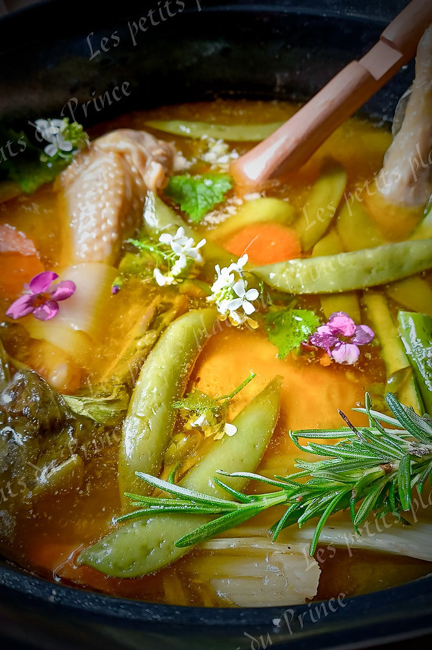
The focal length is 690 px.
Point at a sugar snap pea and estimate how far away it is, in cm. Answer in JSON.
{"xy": [169, 527], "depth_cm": 19.0}
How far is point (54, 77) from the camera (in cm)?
27.7
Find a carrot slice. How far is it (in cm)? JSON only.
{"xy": [266, 243], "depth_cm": 25.9}
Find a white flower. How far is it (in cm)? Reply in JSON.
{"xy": [233, 293], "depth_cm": 23.4}
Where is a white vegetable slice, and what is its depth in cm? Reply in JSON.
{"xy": [256, 571], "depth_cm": 18.9}
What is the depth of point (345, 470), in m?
0.180
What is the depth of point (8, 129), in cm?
27.6
